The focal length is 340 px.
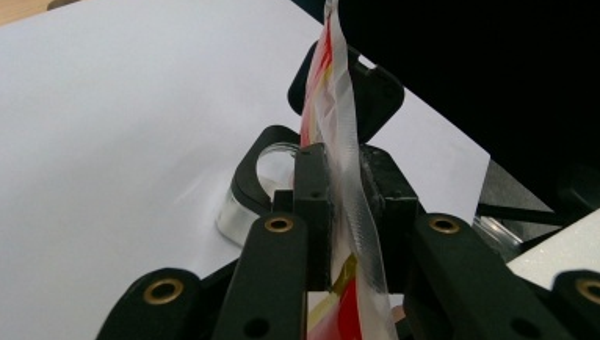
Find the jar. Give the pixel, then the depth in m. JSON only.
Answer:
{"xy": [243, 207], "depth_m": 0.240}

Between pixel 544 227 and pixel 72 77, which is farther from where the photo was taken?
pixel 544 227

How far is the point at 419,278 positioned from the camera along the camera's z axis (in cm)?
7.4

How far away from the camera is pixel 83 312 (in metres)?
0.23

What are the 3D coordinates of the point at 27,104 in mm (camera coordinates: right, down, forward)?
(-229, -55, 287)

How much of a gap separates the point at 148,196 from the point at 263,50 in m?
0.24

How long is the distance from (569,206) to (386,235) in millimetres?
436

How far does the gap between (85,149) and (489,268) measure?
0.31 m

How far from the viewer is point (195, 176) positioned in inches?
12.29

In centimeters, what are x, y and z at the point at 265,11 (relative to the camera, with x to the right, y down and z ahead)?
(-4.8, -22.2, 47.5)

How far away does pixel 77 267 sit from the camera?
0.24 meters

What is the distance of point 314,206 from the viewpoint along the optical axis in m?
0.08

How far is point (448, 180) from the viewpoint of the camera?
1.444 feet

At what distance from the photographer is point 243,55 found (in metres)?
0.41

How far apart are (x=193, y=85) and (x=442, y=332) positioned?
351mm

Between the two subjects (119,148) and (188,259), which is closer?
(188,259)

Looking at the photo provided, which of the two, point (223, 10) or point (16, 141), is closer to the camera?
point (16, 141)

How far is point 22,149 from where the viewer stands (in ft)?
0.88
